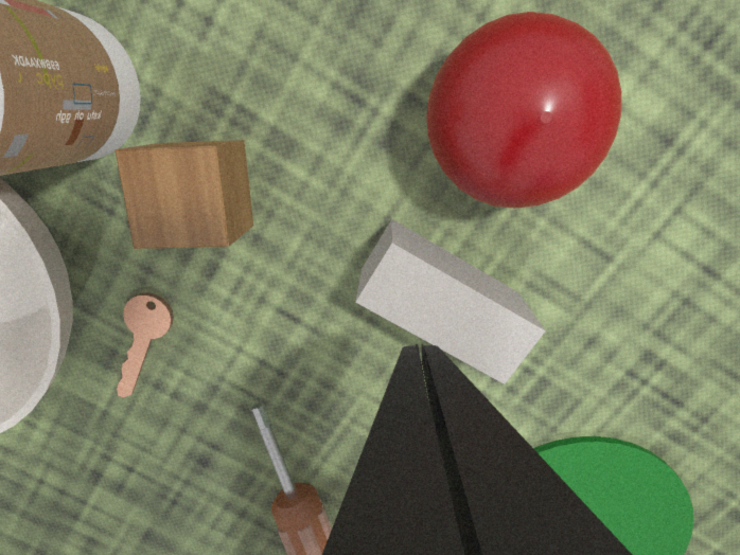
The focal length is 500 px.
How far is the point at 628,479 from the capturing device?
224 millimetres

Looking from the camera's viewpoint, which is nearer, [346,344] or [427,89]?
[427,89]

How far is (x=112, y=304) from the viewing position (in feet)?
0.692

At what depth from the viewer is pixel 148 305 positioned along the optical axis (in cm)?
20.9

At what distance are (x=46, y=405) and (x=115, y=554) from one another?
0.089 metres

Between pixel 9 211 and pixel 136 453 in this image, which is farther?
pixel 136 453

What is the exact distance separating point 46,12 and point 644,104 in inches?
7.70

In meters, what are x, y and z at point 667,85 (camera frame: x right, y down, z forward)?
(0.105, -0.068, 0.175)

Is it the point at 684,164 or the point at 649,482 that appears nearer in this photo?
the point at 684,164

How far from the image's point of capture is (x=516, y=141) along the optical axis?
130mm

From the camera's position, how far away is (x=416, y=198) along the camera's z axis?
0.192 meters

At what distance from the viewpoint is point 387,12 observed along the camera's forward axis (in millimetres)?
171

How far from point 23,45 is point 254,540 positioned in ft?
0.748

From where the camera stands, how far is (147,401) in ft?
0.741

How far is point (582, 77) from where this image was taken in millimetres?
126

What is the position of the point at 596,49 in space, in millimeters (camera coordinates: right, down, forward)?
(60, -60, 131)
